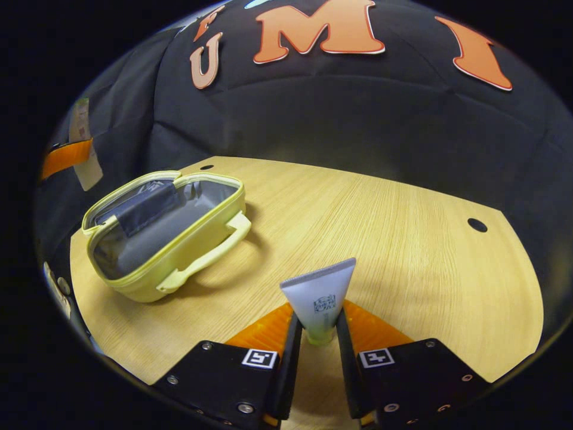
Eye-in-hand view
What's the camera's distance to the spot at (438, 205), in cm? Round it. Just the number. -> 34
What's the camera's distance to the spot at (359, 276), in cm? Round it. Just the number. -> 22
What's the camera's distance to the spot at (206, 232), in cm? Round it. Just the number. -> 23
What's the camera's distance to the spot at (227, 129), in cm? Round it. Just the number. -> 62
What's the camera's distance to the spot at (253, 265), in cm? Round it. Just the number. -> 26
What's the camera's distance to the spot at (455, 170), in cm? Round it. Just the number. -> 32
